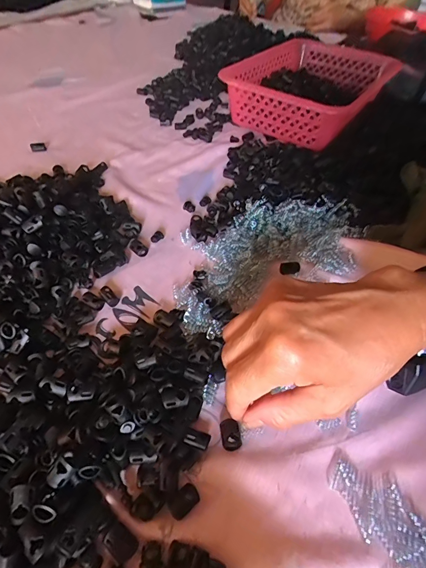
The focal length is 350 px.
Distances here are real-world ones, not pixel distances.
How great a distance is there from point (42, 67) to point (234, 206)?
21.78 inches

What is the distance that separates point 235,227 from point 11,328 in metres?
0.238

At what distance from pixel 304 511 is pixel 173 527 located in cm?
8.6

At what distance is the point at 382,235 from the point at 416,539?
0.296m

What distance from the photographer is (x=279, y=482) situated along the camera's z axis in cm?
24.1

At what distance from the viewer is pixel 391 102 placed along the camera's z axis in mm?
539

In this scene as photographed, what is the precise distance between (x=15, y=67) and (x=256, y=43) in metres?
0.487

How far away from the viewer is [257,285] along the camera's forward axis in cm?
35.5

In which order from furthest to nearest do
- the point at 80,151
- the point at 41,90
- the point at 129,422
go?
the point at 41,90 > the point at 80,151 > the point at 129,422

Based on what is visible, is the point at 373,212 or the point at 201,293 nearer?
the point at 201,293

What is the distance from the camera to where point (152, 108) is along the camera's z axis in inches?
23.98

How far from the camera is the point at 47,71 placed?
0.681 metres

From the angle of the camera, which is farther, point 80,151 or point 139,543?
point 80,151

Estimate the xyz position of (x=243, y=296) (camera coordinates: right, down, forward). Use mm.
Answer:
(29, 12, 343)

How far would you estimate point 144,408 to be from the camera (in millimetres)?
248

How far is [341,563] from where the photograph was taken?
212mm

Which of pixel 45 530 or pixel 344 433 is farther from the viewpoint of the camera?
pixel 344 433

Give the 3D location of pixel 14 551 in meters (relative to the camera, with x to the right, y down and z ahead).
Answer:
(-0.106, 0.143, 0.187)

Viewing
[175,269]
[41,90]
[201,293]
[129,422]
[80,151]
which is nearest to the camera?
[129,422]

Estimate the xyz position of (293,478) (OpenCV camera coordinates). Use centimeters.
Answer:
(5.6, 13.4, 24.3)

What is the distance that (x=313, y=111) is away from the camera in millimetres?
467

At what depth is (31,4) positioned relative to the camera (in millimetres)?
953

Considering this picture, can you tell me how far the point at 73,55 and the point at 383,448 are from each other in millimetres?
891
